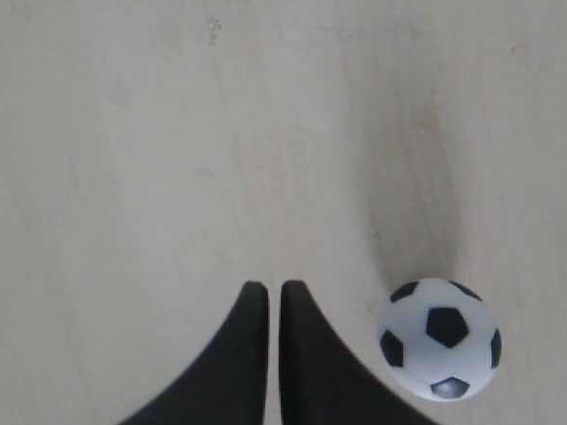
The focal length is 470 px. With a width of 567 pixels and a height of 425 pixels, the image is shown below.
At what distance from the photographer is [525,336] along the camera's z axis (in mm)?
161

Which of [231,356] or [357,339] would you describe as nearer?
[231,356]

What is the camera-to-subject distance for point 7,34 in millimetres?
159

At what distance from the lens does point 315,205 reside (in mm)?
160

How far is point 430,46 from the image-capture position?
14.7 centimetres

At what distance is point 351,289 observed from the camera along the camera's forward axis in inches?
6.44

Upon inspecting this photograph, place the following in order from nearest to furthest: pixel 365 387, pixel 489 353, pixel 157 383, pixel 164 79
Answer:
pixel 365 387, pixel 489 353, pixel 164 79, pixel 157 383

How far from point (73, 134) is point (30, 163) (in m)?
0.019

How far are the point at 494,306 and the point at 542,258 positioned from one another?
0.022m

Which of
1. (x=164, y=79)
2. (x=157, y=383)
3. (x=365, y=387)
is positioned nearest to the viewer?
(x=365, y=387)

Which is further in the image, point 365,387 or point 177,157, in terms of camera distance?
point 177,157

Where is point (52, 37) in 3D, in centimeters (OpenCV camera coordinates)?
(-7.8, -5.9, 15.8)

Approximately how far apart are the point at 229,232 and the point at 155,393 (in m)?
0.068

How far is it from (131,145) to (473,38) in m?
0.116

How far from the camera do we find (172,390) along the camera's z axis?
7.2cm

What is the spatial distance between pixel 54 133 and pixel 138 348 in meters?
0.083

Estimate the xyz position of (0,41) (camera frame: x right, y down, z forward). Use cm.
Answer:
(-9.7, -5.9, 16.0)

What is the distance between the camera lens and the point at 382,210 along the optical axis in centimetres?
15.8

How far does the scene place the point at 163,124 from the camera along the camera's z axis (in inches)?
6.29

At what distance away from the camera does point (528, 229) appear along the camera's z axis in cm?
15.5

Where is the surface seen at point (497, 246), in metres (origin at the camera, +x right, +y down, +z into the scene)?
(0.070, 0.011, 0.156)

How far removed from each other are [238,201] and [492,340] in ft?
0.286

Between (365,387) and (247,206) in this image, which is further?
(247,206)
